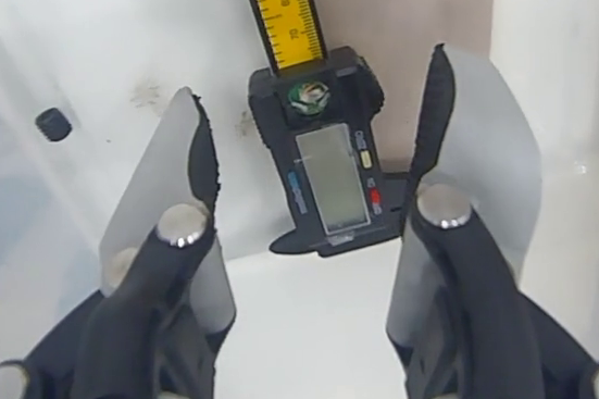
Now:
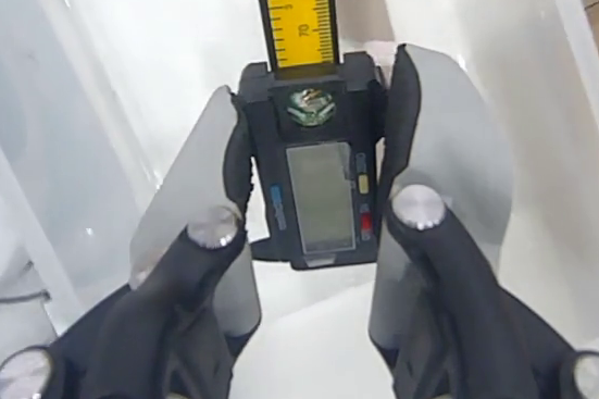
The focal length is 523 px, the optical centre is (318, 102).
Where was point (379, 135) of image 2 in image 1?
moved
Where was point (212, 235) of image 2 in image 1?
moved
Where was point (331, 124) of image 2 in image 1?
moved
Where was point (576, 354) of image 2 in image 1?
on the gripper
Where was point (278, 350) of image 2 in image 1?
hidden
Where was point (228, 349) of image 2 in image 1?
on the gripper
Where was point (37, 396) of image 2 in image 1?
on the gripper
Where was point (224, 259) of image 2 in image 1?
on the gripper
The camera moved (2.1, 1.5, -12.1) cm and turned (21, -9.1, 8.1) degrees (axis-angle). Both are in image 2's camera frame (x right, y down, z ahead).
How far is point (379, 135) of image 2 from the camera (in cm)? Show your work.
Same point in image 1: it moved, so can't triangulate
Depth by eye ≈ 12.2 cm
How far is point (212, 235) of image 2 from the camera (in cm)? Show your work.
Same point in image 1: it moved, so can't triangulate
Depth by eye ≈ 8.5 cm
